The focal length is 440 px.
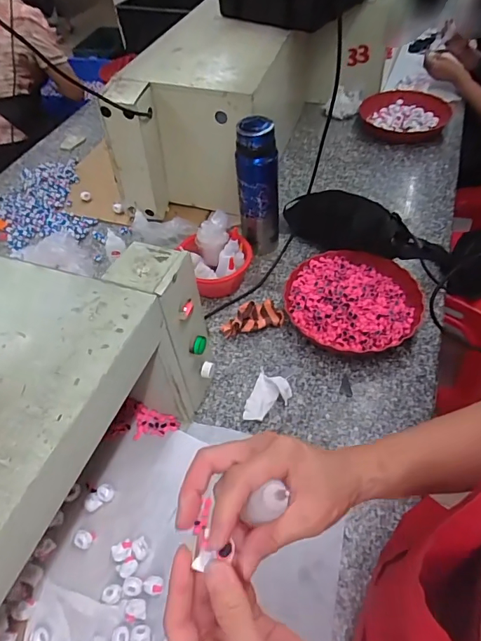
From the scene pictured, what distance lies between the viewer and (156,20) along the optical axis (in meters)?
1.743

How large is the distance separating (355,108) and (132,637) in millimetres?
1396

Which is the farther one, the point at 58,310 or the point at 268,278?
the point at 268,278

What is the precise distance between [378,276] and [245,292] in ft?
0.870

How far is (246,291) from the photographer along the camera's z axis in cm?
90.9

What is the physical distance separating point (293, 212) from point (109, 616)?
808 millimetres

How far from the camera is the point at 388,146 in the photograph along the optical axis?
1209 mm

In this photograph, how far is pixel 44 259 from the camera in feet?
2.906

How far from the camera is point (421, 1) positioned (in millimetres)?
1703

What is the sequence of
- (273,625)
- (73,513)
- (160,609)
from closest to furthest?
(273,625)
(160,609)
(73,513)

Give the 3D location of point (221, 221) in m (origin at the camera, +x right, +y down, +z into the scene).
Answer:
(-0.038, -0.193, 0.873)

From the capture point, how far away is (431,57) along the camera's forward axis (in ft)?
4.708

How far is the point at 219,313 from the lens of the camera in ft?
2.867

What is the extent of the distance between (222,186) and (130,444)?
643 mm

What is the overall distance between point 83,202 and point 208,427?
726 millimetres

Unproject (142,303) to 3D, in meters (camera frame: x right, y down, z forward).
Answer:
(-0.112, -0.020, 0.509)

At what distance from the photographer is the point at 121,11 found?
1.694 meters

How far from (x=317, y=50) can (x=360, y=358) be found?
2.775ft

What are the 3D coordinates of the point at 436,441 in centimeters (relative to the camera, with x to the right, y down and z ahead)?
(16.8, 10.4, 38.2)

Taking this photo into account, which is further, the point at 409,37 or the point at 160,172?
the point at 409,37

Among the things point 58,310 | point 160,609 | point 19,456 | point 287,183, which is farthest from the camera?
point 287,183

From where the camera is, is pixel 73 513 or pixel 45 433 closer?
pixel 45 433

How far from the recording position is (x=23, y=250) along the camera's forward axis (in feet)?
3.319
